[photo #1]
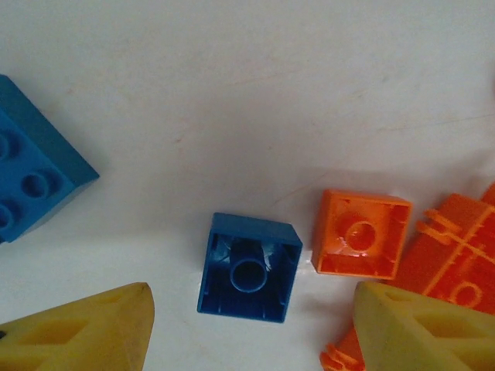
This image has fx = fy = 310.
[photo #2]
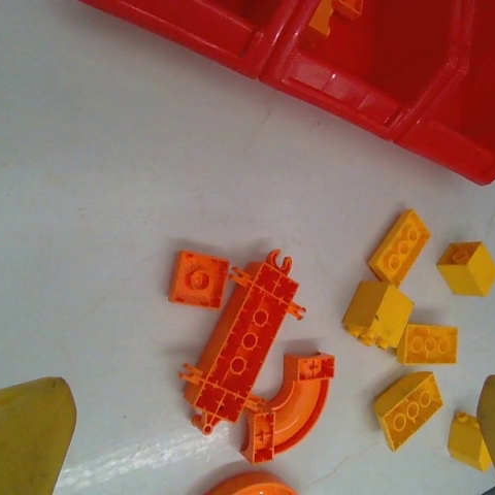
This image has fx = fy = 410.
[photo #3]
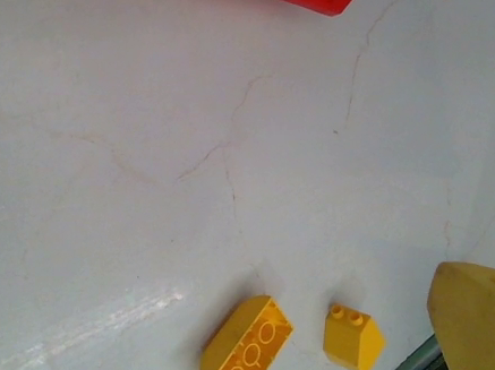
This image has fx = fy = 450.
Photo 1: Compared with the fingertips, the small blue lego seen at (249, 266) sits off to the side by 1 millimeter to the left.
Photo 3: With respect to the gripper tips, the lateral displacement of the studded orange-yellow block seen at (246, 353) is 27 millimeters to the right.
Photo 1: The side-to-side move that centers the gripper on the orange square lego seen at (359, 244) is 42 millimeters to the right.
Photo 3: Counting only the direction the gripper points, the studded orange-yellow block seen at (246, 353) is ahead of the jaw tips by 114 millimeters.
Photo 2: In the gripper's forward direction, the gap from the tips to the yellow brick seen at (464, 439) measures 179 millimeters.
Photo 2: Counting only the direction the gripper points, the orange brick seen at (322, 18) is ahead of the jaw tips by 245 millimeters.
